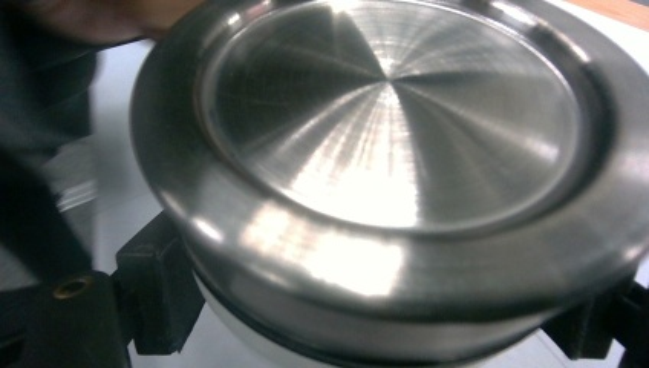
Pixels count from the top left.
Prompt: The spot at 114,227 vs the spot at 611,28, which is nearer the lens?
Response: The spot at 114,227

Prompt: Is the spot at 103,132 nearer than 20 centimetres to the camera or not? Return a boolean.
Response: False

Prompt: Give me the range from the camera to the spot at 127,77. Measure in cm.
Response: ~33.1 centimetres

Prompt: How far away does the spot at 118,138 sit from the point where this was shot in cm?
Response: ~28.3 centimetres

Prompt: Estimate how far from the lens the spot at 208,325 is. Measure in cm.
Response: ~17.7 centimetres

